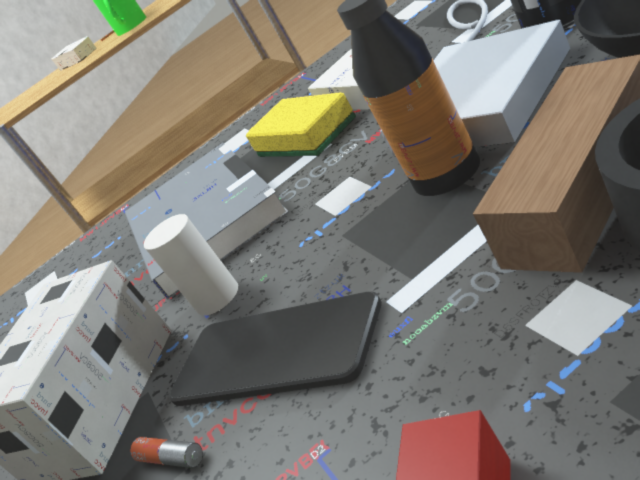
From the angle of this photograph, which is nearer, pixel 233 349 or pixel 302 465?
pixel 302 465

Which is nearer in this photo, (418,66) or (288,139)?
(418,66)

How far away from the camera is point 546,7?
61.2 centimetres

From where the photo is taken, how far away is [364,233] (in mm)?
532

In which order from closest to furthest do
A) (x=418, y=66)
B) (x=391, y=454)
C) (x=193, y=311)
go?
(x=391, y=454), (x=418, y=66), (x=193, y=311)

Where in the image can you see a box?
(75, 373)

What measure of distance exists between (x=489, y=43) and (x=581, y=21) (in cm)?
9.2

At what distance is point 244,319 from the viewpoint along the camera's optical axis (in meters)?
0.51

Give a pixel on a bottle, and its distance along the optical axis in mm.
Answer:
(408, 98), 480 mm

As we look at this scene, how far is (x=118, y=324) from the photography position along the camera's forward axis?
0.52 m

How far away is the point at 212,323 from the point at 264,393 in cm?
11.3

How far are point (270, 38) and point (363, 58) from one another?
11.597 feet

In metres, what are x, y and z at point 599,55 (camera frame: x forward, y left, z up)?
(0.560, -0.213, 0.141)

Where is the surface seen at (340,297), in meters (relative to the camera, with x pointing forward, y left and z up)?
(0.470, -0.013, -0.037)

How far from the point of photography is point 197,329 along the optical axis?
546mm

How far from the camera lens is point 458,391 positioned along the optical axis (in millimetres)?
370

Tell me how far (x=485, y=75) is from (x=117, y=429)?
0.37 metres

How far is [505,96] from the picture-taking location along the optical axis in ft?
1.72

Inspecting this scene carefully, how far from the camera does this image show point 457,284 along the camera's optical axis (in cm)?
43.5
